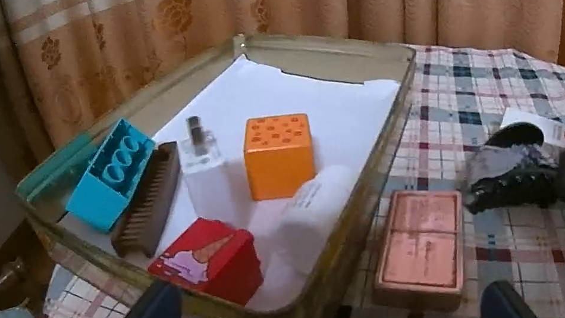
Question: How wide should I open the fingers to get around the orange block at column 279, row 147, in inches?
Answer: It measures about 1.5 inches.

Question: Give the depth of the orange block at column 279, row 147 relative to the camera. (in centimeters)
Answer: Estimated at 20.1 centimeters.

